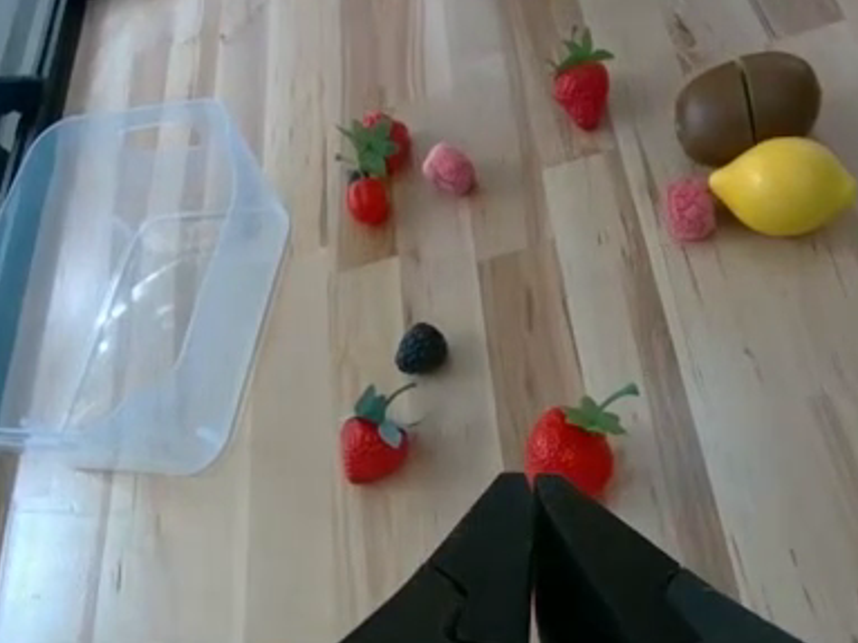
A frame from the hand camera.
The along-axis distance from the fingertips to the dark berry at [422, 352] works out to 23.7 cm.
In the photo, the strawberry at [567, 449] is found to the right of the gripper.
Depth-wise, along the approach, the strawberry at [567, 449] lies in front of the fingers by 17.1 cm.
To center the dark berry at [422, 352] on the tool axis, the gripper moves 3.7 cm left and 4.9 cm down.
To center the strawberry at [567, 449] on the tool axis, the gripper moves 2.6 cm right and 6.9 cm down.
